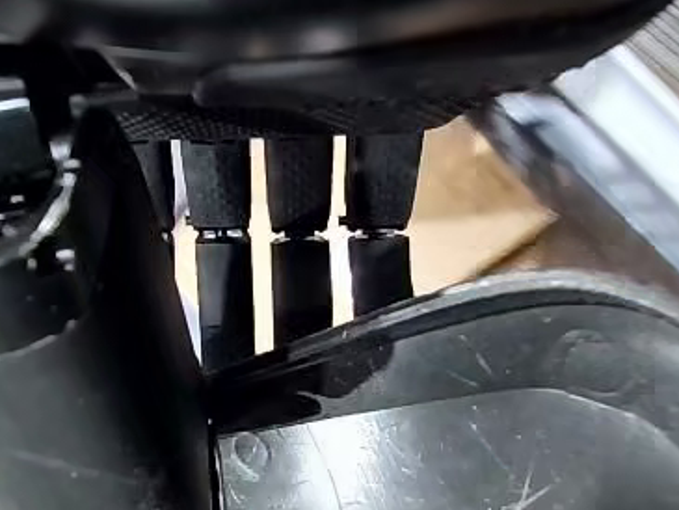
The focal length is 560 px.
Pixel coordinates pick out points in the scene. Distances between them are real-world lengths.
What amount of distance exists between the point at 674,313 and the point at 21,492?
0.287ft

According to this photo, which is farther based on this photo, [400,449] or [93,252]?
[400,449]

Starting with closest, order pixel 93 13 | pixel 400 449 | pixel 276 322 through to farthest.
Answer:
pixel 93 13
pixel 400 449
pixel 276 322

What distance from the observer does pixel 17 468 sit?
2.25 inches

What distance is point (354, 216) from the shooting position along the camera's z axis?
13.4 centimetres

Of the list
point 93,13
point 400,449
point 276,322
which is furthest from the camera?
point 276,322

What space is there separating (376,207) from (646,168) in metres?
0.21

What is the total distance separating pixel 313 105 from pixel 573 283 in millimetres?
46

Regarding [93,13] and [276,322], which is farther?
[276,322]

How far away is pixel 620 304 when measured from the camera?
85 mm

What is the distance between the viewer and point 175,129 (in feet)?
0.26

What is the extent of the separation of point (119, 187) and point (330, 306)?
7.5 centimetres

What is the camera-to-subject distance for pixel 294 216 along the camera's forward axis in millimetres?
132

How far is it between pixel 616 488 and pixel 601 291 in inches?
1.26

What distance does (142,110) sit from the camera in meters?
0.07

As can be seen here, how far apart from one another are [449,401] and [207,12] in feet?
0.19

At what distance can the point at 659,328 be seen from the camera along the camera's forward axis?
3.35 inches

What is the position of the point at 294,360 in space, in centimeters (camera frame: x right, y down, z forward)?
(-0.6, 1.5, 7.6)

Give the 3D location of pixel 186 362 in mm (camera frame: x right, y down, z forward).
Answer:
(-20, 15, 72)

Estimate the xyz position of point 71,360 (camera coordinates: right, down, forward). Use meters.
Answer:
(-0.028, 0.011, 0.054)

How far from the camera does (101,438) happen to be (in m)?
0.06

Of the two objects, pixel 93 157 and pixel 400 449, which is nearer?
pixel 93 157

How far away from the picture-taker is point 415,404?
0.253ft
